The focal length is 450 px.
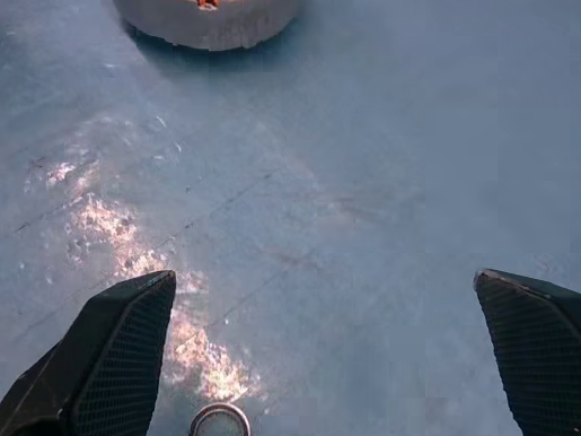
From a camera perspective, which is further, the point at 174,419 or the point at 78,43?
the point at 78,43

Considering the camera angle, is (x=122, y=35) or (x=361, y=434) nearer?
(x=361, y=434)

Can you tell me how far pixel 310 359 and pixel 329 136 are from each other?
0.106 m

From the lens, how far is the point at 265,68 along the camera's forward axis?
22.7 centimetres

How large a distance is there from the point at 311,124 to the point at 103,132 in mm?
96

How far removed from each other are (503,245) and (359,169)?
73 mm

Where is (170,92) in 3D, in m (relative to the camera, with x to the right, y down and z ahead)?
(-0.057, -0.060, 0.212)

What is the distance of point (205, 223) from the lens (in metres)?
0.183

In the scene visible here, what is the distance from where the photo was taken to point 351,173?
0.683 feet

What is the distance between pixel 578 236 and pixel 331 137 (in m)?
0.125

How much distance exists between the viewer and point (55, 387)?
0.060m

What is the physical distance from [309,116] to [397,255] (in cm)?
8.0

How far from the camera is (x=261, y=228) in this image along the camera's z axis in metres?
0.187

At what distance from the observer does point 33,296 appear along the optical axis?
6.18 inches

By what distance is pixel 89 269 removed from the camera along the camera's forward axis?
16.5 centimetres

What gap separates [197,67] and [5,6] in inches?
4.05

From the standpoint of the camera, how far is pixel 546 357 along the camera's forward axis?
7.8cm

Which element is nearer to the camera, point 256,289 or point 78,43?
point 256,289

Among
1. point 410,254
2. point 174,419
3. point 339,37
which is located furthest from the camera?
point 339,37

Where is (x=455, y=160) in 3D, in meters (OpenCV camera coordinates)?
(0.081, -0.028, 0.222)

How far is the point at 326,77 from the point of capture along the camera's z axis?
232 millimetres

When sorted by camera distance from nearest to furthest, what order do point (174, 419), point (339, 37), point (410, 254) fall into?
point (174, 419) < point (410, 254) < point (339, 37)

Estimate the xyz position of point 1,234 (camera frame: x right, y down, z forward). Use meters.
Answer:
(-0.111, 0.006, 0.166)
